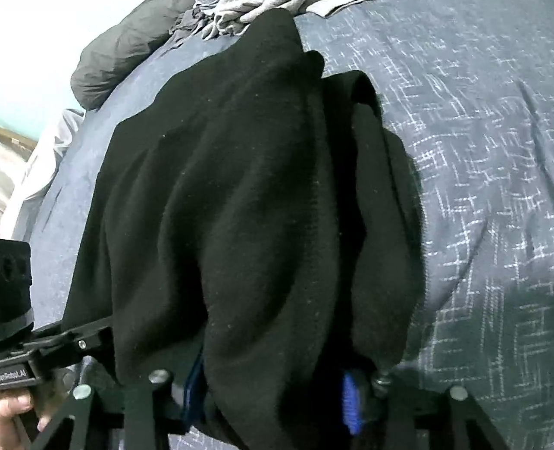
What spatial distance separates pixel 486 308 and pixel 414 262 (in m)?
0.039

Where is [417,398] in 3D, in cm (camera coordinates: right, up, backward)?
(4.6, -5.3, -6.1)

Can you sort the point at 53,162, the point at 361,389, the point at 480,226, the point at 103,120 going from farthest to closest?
the point at 53,162, the point at 103,120, the point at 480,226, the point at 361,389

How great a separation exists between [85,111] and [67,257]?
1230 millimetres

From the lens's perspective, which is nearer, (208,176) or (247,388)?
(247,388)

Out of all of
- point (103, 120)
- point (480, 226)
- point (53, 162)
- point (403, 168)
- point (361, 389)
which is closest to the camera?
point (361, 389)

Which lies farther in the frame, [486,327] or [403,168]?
[403,168]

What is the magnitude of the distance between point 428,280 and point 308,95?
9.5 centimetres

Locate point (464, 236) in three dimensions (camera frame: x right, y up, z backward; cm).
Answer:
(8.3, -0.2, -9.6)

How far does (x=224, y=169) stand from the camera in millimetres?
103

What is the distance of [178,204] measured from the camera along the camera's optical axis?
10.5 cm

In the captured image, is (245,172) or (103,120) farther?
(103,120)

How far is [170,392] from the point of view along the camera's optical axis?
0.228ft

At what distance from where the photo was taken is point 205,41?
16.90 inches

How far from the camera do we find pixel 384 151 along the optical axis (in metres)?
0.118

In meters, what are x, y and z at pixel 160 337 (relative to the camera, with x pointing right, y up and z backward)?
(-0.054, -0.051, -0.106)

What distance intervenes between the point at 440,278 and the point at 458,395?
0.168ft

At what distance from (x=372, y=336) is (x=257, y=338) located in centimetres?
4.2

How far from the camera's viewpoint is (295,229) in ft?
0.300

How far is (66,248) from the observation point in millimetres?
350

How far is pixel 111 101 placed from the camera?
2.371 ft

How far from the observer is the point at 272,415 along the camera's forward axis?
0.227 feet

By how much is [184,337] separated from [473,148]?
173 millimetres
